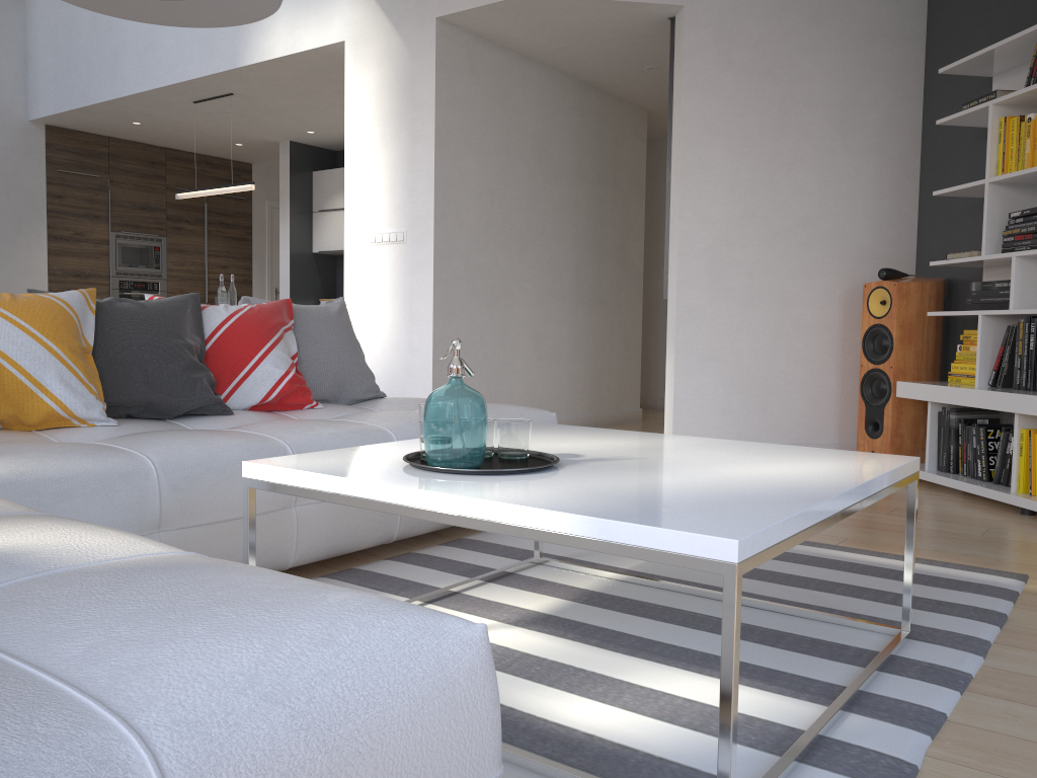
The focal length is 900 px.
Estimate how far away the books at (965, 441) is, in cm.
431.9
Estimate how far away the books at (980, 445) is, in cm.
423.1
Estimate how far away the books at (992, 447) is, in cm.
412.5
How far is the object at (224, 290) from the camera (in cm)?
683.8
